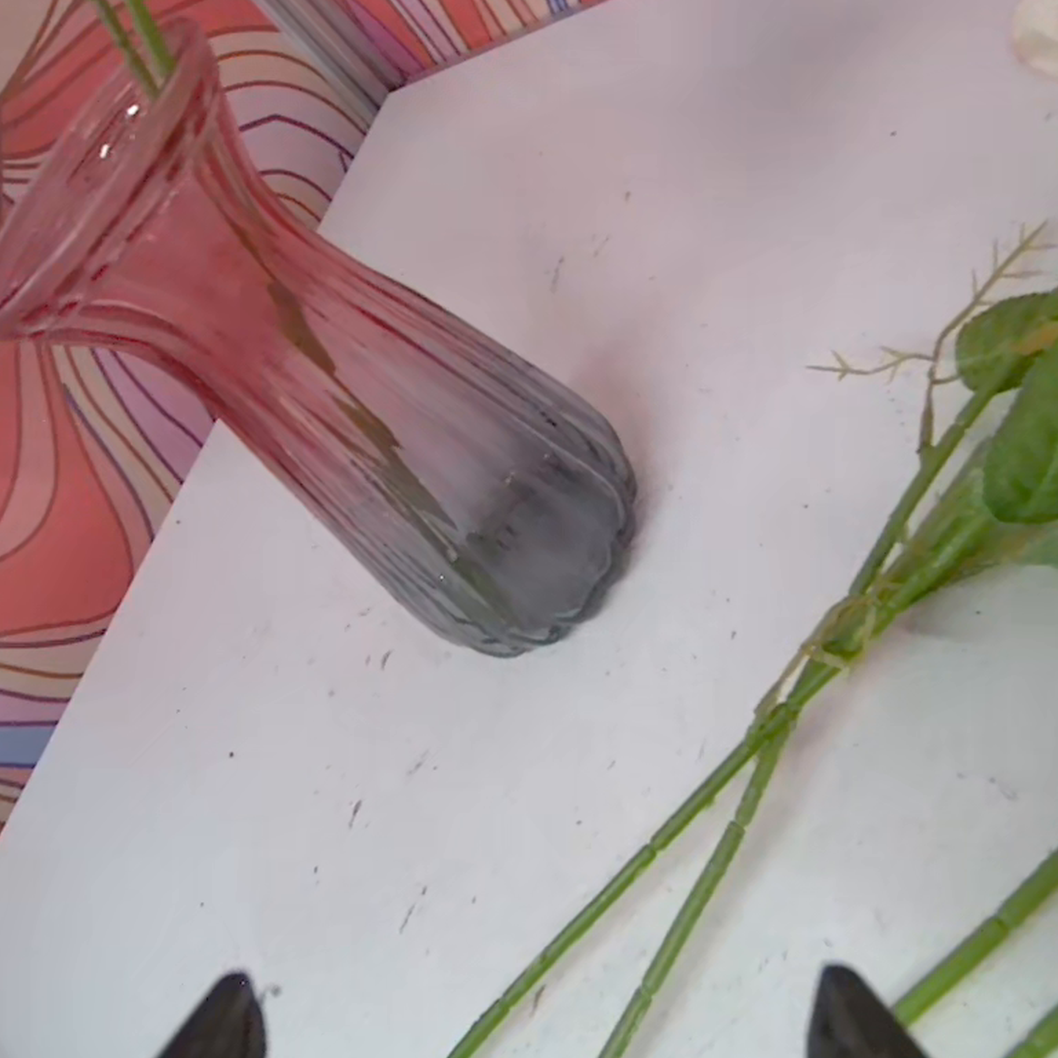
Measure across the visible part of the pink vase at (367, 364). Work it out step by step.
True size ~ 22.1 cm
Edges: (50, 157), (629, 535)
Apparent size = sqrt((629 - 50)**2 + (535 - 157)**2) = 691 px
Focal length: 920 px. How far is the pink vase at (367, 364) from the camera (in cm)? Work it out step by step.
Distance = focal length * true size / apparent size = 920 * 22.1 / 691 = 29.4 cm
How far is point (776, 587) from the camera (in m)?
0.304
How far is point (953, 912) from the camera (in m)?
0.228
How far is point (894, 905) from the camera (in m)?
0.238
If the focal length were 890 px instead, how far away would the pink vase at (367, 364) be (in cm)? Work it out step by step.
Distance = focal length * true size / apparent size = 890 * 22.1 / 691 = 28.5 cm
